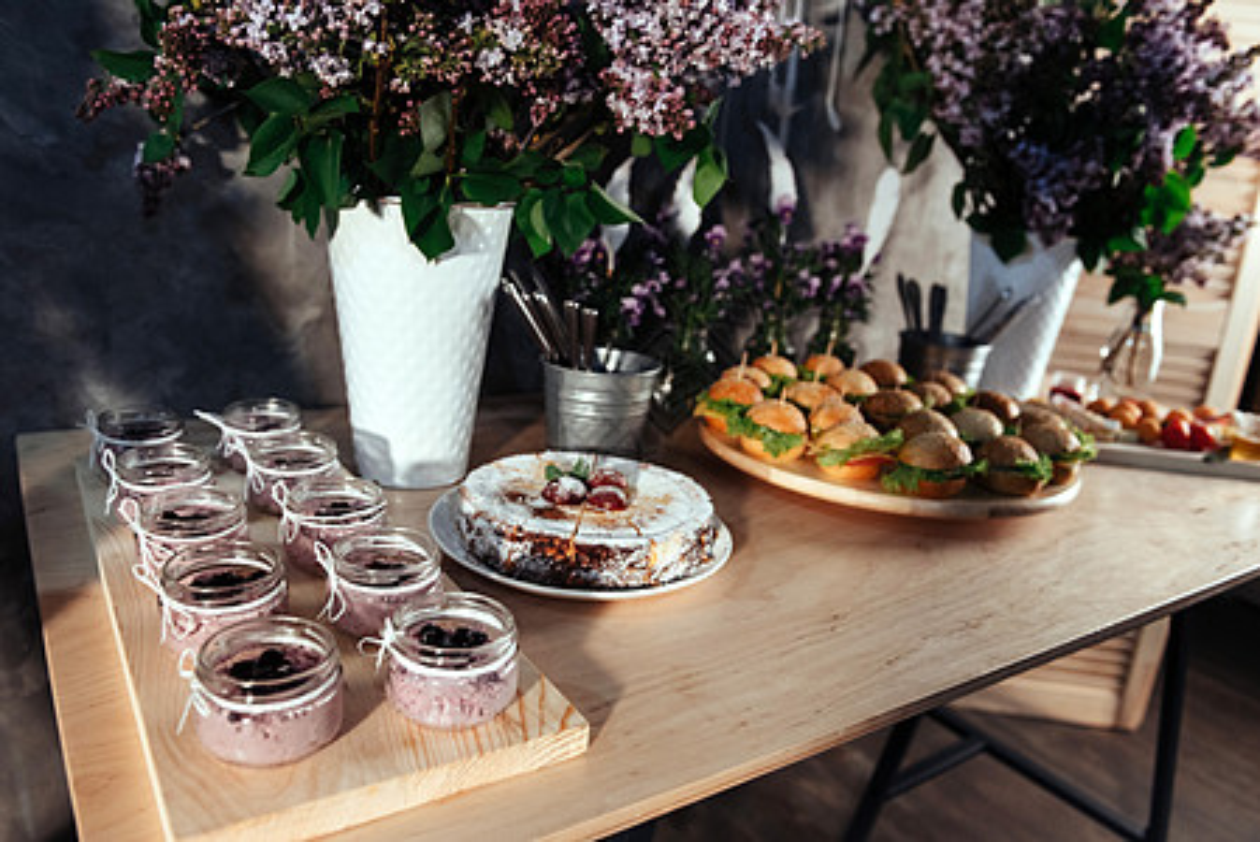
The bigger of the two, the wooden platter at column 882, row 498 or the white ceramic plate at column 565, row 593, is the wooden platter.
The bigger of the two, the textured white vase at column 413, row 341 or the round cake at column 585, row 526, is the textured white vase.
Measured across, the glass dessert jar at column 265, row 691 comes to 10 cm.
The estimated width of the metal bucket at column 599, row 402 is 13 cm.
